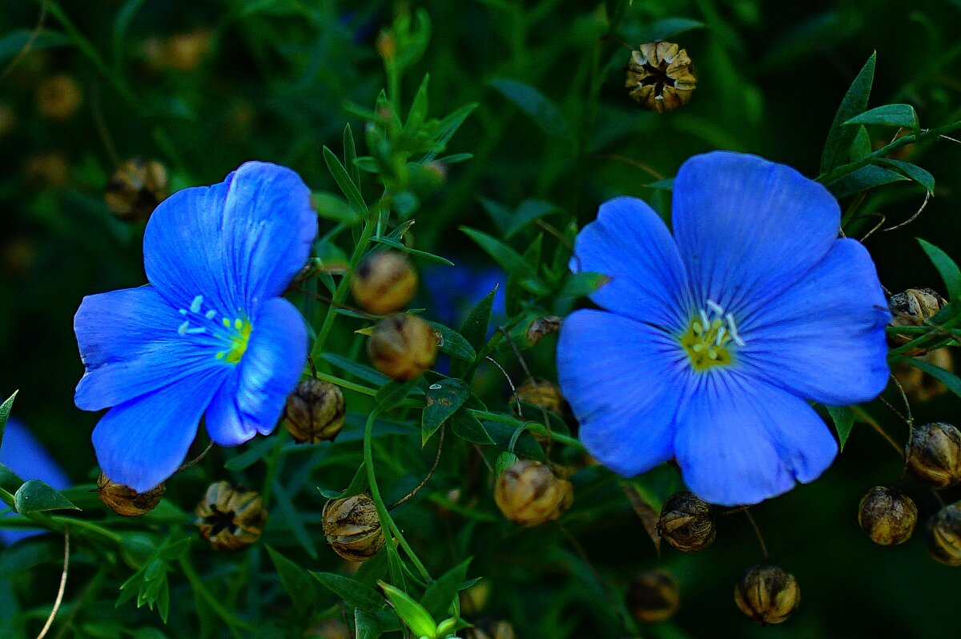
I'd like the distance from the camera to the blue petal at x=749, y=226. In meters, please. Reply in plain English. Looking through the camera, the blue petal at x=749, y=226 is about 0.161 meters away.
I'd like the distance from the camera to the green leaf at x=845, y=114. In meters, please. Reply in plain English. Looking through the camera, the green leaf at x=845, y=114 is about 0.162 meters away.
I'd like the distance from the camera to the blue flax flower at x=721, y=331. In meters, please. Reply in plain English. Looking through the camera, the blue flax flower at x=721, y=331 is about 0.168 meters away.
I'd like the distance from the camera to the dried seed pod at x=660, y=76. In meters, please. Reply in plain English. Looking through the camera, the dried seed pod at x=660, y=76 is about 0.169 meters away.
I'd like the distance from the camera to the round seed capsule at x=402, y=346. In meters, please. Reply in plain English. Looking through the camera, the round seed capsule at x=402, y=346 is about 0.142 meters away.
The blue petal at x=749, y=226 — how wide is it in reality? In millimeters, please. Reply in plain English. From the image, the width of the blue petal at x=749, y=226 is estimated at 16 millimeters.
